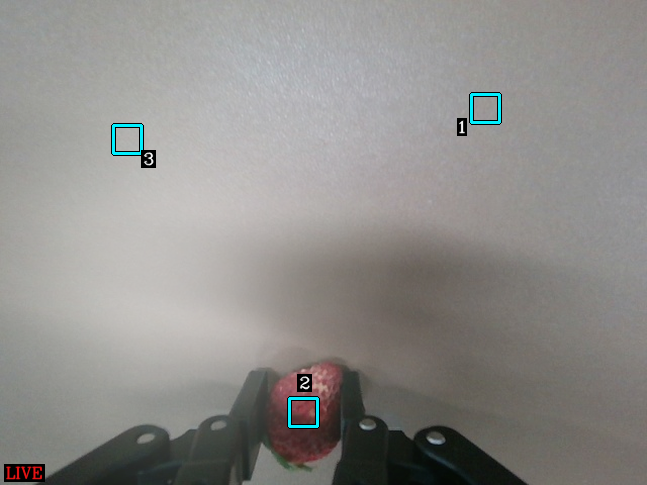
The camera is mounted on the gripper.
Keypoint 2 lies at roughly 137mm from the camera.
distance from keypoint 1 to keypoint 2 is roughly 123mm
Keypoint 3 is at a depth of 142mm.
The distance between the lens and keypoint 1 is 135mm.
